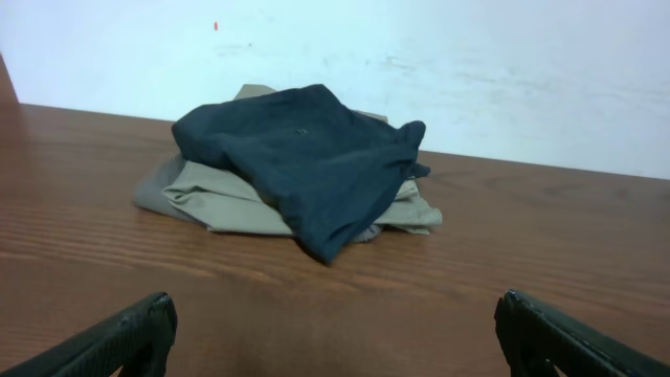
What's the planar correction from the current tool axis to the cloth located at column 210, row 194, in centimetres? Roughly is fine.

left: 13 and down: 9

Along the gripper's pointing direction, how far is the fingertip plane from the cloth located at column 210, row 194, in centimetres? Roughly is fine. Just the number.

25

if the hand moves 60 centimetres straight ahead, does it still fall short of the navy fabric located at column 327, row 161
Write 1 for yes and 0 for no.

0

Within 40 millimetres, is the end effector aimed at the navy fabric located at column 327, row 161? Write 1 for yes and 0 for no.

0

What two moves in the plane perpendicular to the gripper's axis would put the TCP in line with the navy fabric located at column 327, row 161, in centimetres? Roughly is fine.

left: 1 and down: 7

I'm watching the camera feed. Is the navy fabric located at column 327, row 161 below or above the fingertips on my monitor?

above

